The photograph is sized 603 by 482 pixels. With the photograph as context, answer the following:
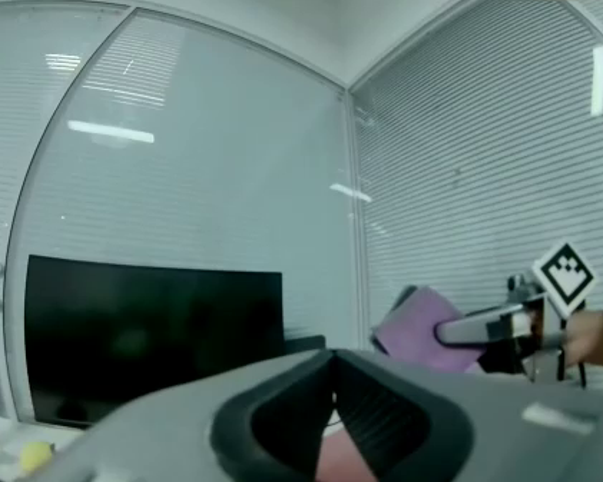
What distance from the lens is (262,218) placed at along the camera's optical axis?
2.679 feet

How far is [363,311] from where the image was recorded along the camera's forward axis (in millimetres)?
935

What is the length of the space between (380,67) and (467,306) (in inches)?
51.53

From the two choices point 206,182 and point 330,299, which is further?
point 330,299

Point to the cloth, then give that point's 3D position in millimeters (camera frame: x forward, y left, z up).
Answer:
(417, 325), at (226, -137, -102)

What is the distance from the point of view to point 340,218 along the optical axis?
3.304 ft

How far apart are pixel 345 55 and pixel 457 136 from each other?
1.180m

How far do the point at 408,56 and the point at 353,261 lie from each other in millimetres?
1121

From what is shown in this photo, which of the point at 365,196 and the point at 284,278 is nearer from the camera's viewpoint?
the point at 284,278

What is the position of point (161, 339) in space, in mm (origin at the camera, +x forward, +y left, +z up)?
(432, 328, -224)

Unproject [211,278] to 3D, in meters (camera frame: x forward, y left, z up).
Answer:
(0.519, 0.225, -0.092)

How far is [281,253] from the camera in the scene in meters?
0.828

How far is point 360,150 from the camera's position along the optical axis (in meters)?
1.097

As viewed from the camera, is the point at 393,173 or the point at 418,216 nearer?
the point at 418,216

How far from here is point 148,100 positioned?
2.149 ft

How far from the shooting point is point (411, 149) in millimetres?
824

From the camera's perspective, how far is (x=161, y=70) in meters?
0.688

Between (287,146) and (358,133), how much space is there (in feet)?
1.531
